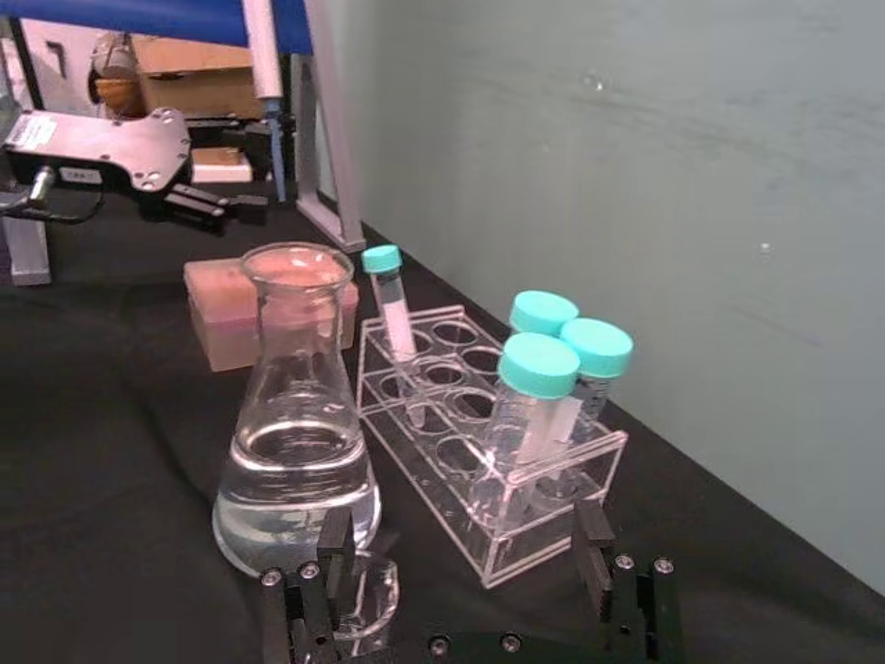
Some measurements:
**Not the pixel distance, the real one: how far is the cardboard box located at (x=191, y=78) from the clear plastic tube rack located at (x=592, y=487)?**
176.7 cm

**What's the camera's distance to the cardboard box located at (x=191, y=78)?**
160.7 cm

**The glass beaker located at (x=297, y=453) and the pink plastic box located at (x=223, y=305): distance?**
18.3 cm

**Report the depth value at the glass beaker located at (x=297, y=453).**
24.3 cm

